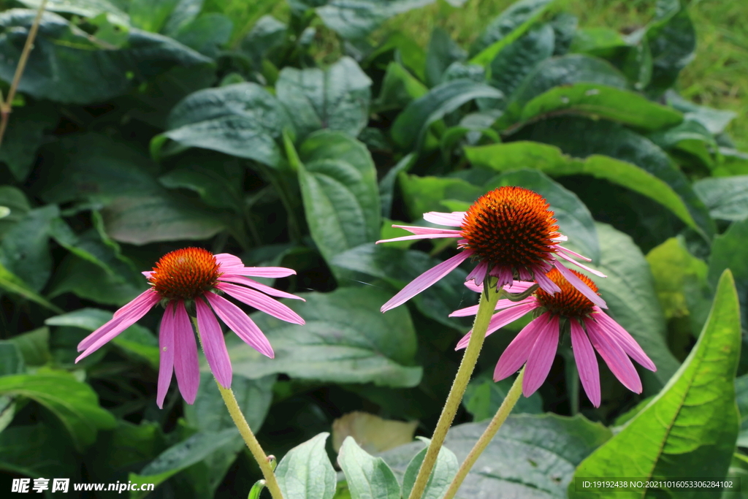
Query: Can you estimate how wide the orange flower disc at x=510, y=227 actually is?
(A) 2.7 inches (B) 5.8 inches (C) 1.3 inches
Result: (C)
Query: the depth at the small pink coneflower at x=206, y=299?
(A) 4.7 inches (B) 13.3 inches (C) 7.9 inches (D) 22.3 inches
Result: (B)
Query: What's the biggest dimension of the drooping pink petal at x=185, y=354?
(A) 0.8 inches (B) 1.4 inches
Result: (B)
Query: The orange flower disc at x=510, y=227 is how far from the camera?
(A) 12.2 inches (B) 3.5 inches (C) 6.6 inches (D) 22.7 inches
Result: (A)
